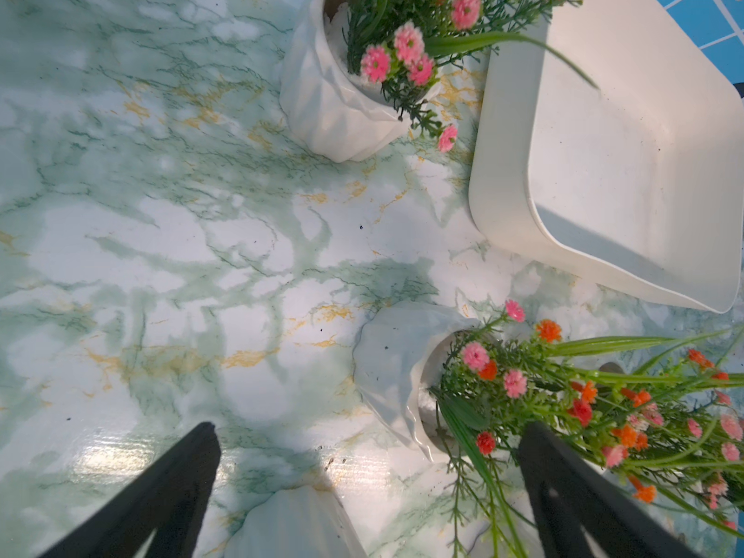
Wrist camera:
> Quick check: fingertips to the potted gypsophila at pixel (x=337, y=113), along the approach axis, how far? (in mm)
137mm.
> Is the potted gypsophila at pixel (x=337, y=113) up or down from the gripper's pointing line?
Up.
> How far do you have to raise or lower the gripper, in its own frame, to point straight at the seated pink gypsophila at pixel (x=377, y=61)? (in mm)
Up by 98mm.
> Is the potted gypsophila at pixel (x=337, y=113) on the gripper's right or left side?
Left.
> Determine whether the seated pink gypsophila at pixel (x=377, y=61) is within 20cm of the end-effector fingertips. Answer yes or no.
Yes.
